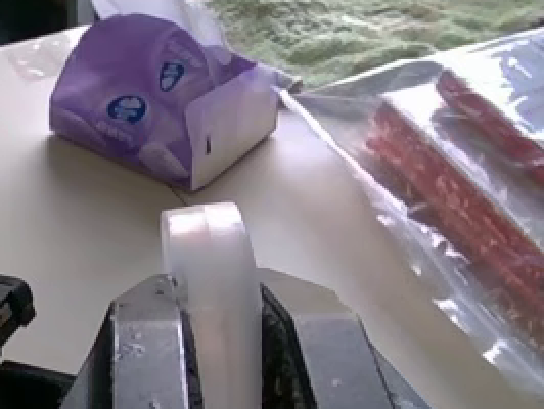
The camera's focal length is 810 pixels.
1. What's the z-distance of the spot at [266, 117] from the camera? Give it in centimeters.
Looks like 53.2 centimeters.
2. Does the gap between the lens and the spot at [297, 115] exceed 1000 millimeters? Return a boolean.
false
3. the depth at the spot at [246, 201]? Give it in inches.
Maybe 19.3 inches.
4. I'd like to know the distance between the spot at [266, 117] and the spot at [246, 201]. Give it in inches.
Looks like 2.7 inches.
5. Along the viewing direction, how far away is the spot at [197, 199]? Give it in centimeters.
The camera is 48.6 centimeters from the spot at [197, 199].
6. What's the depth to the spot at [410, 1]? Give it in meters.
The depth is 0.710 meters.
